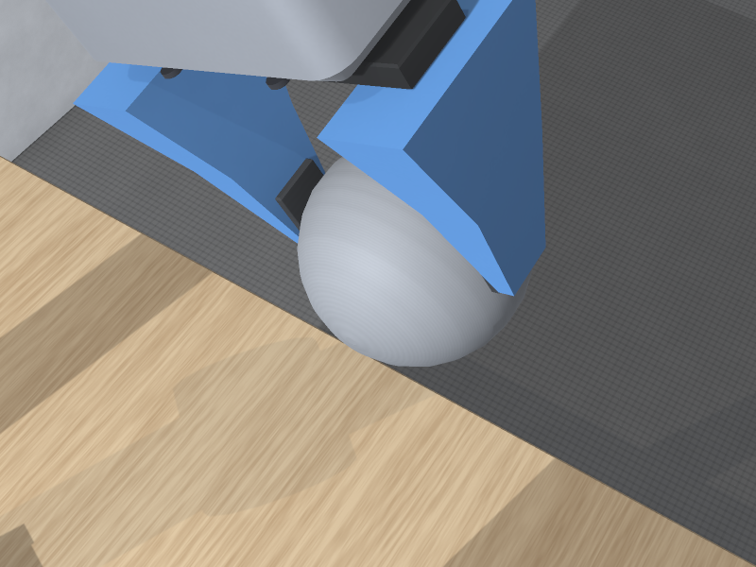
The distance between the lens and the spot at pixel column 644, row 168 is 1.79 metres.
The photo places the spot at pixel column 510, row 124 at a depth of 0.22 metres.
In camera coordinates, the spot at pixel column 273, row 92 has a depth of 0.28 metres.
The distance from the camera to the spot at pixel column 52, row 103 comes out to 1.74 metres.
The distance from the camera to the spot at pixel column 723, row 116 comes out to 1.86 metres.
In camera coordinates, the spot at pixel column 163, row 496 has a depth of 0.61 metres.
